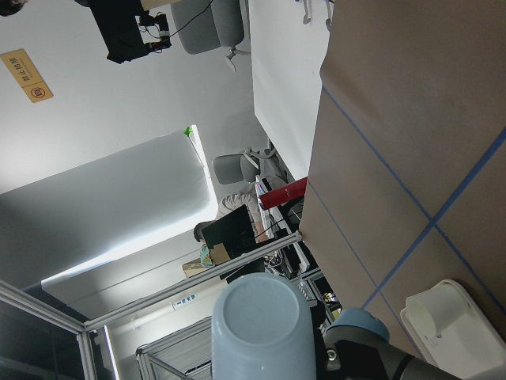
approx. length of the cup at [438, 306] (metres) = 0.109
